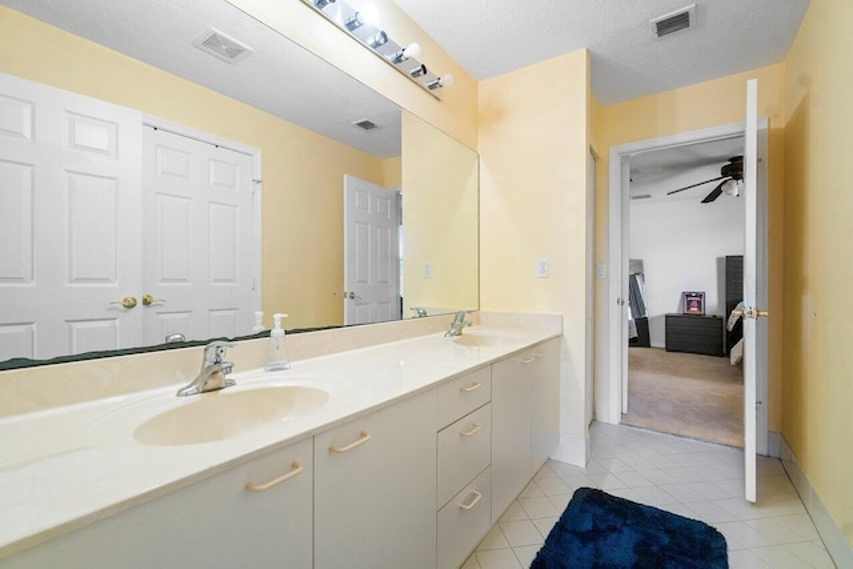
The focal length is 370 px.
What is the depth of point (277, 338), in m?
1.229
